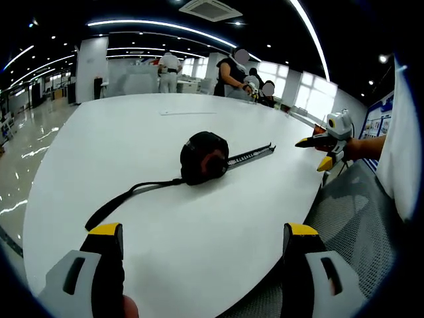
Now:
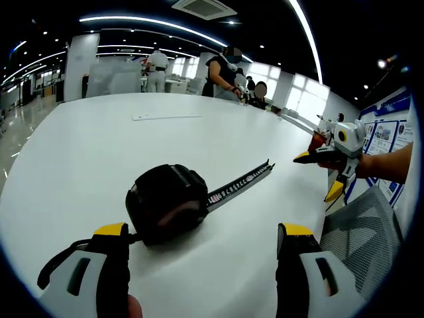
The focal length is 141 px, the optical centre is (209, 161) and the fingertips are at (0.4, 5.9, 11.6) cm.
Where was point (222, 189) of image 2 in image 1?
[236, 157]
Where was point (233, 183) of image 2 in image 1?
[244, 154]
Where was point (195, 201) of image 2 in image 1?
[222, 152]
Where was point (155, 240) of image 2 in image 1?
[195, 181]
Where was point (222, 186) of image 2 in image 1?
[236, 155]
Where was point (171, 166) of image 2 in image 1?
[208, 132]
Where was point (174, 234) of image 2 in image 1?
[206, 178]
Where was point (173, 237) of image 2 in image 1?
[205, 180]
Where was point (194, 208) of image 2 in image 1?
[221, 157]
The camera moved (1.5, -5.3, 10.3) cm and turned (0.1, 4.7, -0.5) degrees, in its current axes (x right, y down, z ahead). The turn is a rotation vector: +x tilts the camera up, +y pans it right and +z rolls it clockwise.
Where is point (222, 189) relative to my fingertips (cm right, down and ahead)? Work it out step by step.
Match in image 1: (236, 157)
Lens distortion: small
With the camera's turn undone = (236, 157) rotated by (-0.1, -4.7, 0.5) degrees = (224, 157)
Parallax in y = 157 − 189 = -32 px
Pixels from centre = 157 − 161 = -4 px
Depth = (focal length × move down − pixels from centre × move ahead) ÷ parallax = (141 × (-5.3) − (-4) × 10.3) ÷ (-32) = (-747.3 − (-41.2)) ÷ (-32) = -706.1 ÷ (-32) = 22.1 cm
Right of the camera ≈ 2.1 cm
Down from the camera ≈ 4.6 cm
From the fingertips = (right, down, depth) − fingertips = (2.1, 4.6, 22.1) − (0.4, 5.9, 11.6) = (1.7, -1.3, 10.5) cm
Would closing now pinch that exact spot? no
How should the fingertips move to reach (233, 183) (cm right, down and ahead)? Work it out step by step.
Match in image 1: (244, 154)
Lens distortion: small
With the camera's turn undone = (244, 154) rotated by (-0.1, -4.7, 0.5) degrees = (232, 155)
Parallax in y = 155 − 183 = -28 px
Pixels from centre = 155 − 161 = -6 px
Depth = (focal length × move down − pixels from centre × move ahead) ÷ parallax = (141 × (-5.3) − (-6) × 10.3) ÷ (-28) = (-747.3 − (-61.8)) ÷ (-28) = -685.5 ÷ (-28) = 24.5 cm
Right of the camera ≈ 4.3 cm
Down from the camera ≈ 3.9 cm
From the fingertips = (right, down, depth) − fingertips = (4.3, 3.9, 24.5) − (0.4, 5.9, 11.6) = (3.9, -2.0, 12.9) cm
Would closing now pinch that exact spot? no
